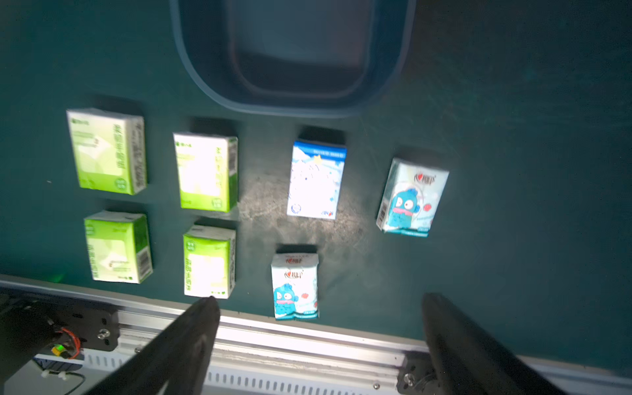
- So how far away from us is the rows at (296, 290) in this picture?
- 10.1 inches
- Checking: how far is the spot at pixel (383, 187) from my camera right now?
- 10.1 inches
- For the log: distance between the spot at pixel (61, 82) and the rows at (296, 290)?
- 12.5 inches
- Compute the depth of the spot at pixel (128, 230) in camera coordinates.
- 9.5 inches
